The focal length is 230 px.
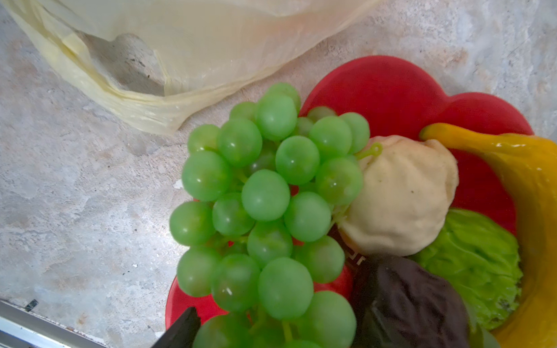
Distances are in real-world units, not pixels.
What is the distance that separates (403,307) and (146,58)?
0.696 ft

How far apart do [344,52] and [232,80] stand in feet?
0.293

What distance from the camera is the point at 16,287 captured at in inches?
6.38

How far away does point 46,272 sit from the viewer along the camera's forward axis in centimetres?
16.4

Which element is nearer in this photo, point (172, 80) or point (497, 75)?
point (172, 80)

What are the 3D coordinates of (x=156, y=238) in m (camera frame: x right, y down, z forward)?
(-0.093, 0.047, 0.170)

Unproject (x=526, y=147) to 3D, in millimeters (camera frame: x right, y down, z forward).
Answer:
(136, -13, 125)

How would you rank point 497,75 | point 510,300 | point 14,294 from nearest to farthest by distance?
point 510,300
point 14,294
point 497,75

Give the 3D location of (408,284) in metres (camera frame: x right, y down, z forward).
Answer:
(0.061, 0.049, 0.103)

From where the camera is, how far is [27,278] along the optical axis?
0.163m

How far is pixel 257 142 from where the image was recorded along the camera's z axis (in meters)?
0.094

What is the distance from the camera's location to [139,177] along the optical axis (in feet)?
0.554

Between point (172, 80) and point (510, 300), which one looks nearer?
point (510, 300)

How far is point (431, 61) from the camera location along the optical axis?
18.9cm

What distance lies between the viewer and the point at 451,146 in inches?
5.69

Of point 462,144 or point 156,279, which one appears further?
point 156,279

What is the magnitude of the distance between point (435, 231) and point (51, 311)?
0.880 feet

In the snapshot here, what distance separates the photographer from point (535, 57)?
198mm

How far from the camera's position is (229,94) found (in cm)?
17.3

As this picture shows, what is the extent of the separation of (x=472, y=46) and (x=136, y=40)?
26.1 cm

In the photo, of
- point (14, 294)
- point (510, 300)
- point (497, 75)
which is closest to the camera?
point (510, 300)

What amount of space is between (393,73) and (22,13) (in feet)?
0.753

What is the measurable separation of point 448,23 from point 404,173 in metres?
0.150
